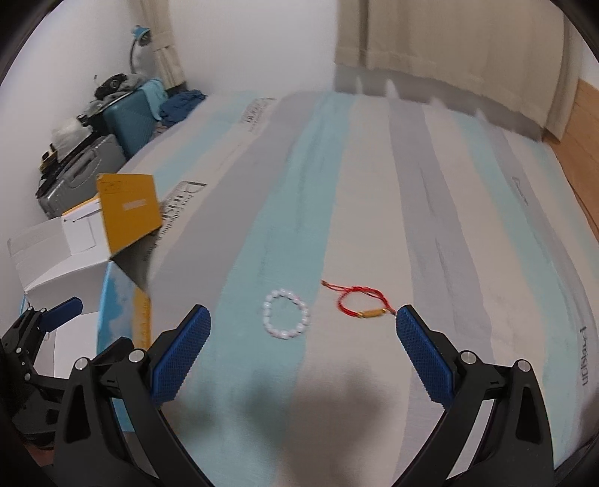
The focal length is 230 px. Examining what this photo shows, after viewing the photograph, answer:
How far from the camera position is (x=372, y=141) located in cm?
63.3

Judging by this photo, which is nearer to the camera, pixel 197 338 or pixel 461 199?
pixel 197 338

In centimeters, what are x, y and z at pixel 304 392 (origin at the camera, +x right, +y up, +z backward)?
(-0.1, -18.3, -24.3)

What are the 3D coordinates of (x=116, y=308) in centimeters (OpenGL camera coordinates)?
(-25.4, -8.7, -22.4)

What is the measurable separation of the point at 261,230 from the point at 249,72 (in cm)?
94.9

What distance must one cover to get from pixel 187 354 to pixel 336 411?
0.232 m

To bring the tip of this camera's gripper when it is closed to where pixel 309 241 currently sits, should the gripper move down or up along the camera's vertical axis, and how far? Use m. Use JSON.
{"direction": "up", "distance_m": 0.041}

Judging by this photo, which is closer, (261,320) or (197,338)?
(197,338)

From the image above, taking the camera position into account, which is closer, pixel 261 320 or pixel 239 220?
pixel 261 320

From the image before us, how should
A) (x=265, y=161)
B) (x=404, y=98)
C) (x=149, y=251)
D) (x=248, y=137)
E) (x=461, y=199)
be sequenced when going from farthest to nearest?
(x=404, y=98) → (x=248, y=137) → (x=265, y=161) → (x=461, y=199) → (x=149, y=251)

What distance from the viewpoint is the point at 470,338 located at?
263 millimetres

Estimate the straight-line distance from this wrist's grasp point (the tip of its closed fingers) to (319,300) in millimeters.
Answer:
202

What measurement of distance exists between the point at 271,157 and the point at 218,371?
530 millimetres

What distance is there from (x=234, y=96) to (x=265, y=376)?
113.0cm

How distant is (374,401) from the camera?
0.230m

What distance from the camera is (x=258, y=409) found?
0.752 feet

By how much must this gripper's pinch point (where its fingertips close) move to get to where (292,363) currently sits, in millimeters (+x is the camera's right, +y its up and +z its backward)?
(-17, -117, -138)

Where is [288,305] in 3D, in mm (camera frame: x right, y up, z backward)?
(-25, -88, -321)

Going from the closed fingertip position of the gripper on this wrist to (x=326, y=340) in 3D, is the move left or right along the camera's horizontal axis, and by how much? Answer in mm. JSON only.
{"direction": "right", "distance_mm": 27}

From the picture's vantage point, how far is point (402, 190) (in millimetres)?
490

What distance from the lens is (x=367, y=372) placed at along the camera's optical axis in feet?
0.836

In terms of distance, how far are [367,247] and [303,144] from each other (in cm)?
40.3

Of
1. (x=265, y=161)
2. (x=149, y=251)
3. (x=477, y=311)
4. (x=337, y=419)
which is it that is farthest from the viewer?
(x=265, y=161)

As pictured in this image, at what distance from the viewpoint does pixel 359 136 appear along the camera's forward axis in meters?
0.652

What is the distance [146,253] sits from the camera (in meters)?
0.389

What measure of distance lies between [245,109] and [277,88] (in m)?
0.252

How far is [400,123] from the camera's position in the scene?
0.697 meters
